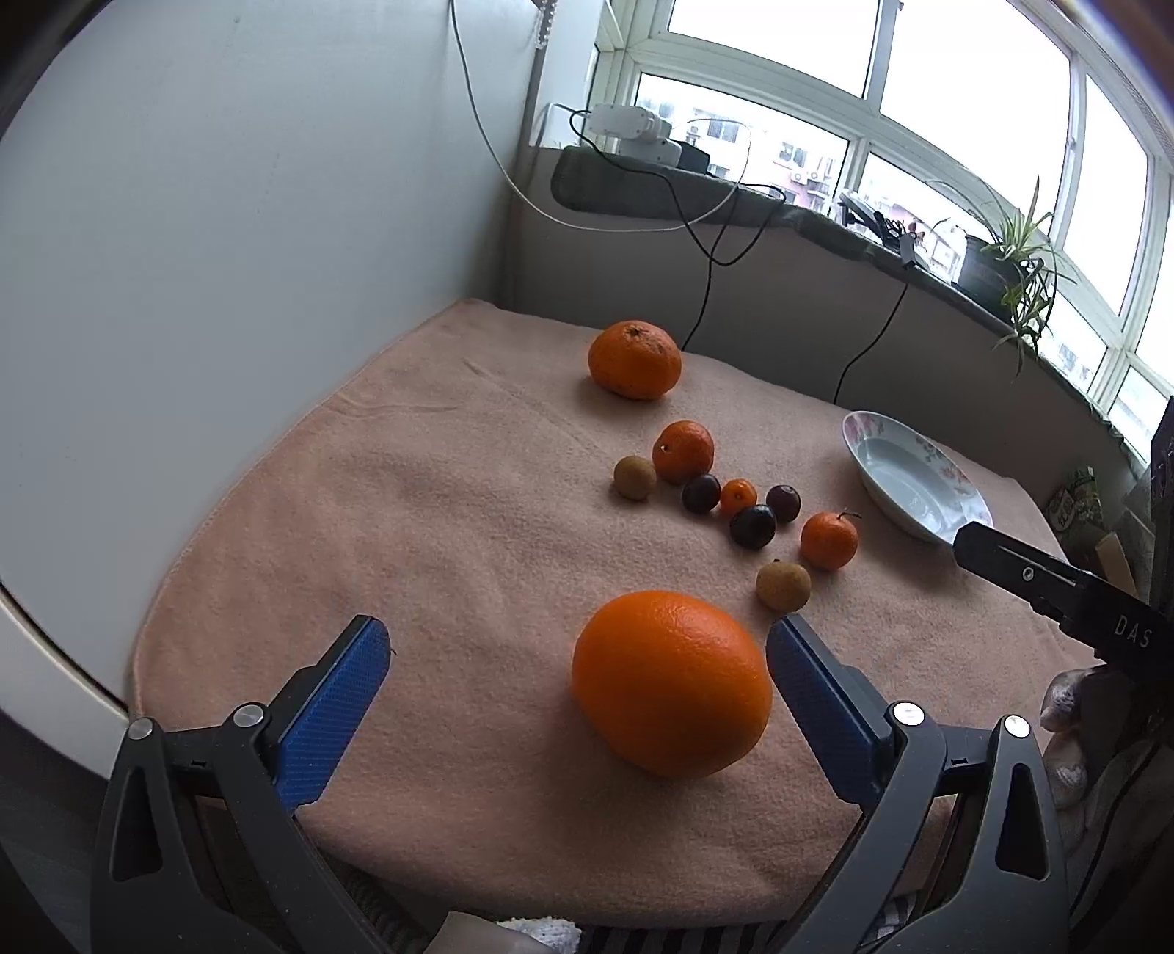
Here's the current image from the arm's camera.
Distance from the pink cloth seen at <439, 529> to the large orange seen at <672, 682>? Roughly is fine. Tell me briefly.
That's roughly 143 millimetres.
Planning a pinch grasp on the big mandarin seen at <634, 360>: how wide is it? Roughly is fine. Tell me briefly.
I'd estimate 74 millimetres.
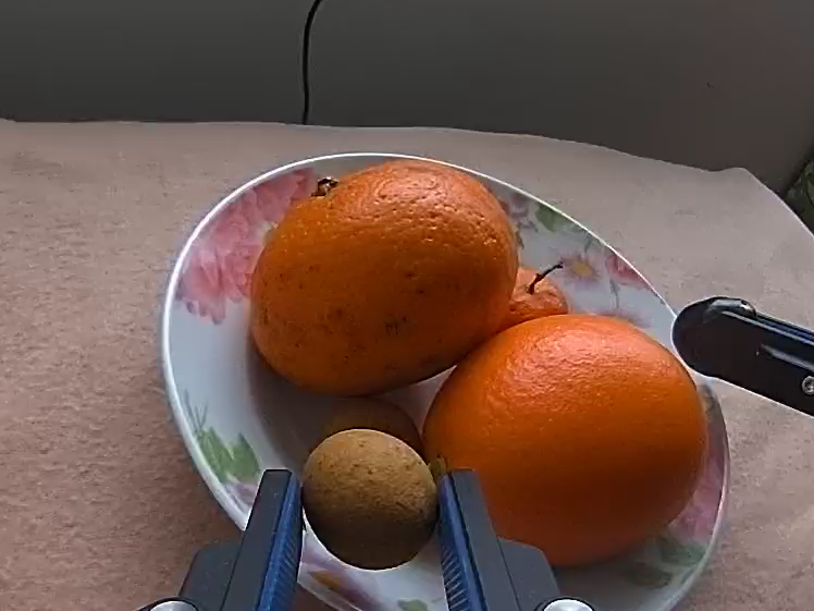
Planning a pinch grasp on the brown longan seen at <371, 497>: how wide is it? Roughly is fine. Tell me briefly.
I'd estimate 24 millimetres.
